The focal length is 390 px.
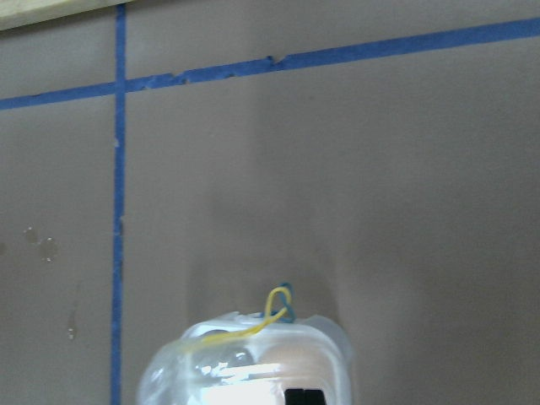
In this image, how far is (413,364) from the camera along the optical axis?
0.225m

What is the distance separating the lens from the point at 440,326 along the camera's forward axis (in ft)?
0.722

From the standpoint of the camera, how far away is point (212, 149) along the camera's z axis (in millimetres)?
277

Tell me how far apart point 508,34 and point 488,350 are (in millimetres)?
173

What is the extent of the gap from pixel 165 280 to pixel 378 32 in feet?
0.727

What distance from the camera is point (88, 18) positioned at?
1.058 ft

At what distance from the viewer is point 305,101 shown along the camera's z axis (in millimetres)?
253

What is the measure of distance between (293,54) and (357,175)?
9.1 centimetres

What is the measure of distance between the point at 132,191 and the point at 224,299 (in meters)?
0.110

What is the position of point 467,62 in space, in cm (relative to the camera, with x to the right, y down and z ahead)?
(11.0, -7.8, 21.9)

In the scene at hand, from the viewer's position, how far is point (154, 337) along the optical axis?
0.291 metres

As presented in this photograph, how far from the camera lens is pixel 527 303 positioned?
20.6 centimetres

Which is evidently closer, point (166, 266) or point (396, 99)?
point (396, 99)

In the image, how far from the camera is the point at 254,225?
0.263 m

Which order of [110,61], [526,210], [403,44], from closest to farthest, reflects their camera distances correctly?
1. [526,210]
2. [403,44]
3. [110,61]

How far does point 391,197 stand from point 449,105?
0.200 ft

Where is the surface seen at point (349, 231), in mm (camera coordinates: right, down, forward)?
(48, 19, 240)

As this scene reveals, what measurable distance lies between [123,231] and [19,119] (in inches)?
6.07

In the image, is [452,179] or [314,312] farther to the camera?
[314,312]

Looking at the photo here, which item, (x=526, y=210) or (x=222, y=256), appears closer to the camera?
(x=526, y=210)

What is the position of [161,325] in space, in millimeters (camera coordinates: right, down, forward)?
(-81, 92, 288)

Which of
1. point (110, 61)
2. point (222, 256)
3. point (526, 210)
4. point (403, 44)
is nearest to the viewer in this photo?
point (526, 210)

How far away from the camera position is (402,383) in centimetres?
22.7
